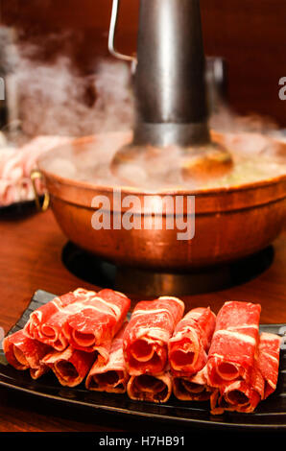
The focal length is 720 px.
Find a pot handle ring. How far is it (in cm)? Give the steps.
Pixel: (36, 197)
Edge pixels: (34, 169), (44, 210)
Size in pixels = √((44 − 34)² + (210 − 169)²) = 42 px
True size ≈ 5.0 cm
Distance = focal length × true size ÷ size in pixels = 720 × 5.0 ÷ 42 = 85.7 cm
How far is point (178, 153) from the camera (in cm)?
75.2
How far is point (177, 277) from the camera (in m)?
0.749
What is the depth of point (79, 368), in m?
0.601
